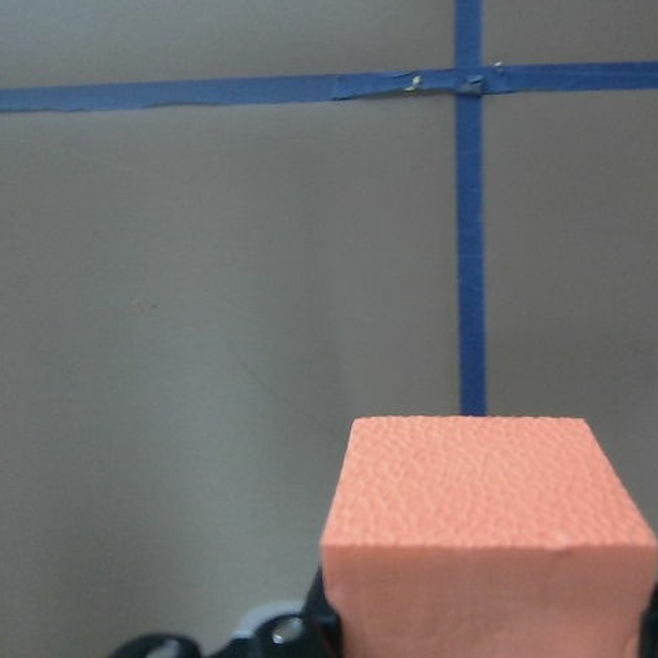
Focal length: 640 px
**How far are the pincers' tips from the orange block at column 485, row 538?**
6.0 cm

